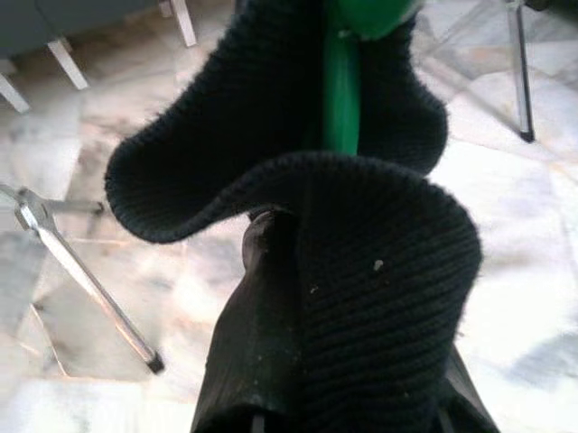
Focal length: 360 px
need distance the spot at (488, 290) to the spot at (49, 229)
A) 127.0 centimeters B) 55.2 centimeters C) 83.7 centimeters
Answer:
C)
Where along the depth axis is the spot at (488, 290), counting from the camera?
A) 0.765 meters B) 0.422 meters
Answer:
A)
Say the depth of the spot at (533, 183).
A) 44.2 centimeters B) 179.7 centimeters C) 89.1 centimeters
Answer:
C)
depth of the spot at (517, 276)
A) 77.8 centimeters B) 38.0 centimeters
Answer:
A)
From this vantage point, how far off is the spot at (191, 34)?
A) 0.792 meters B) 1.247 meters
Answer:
B)
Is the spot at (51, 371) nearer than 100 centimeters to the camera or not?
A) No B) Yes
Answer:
B)
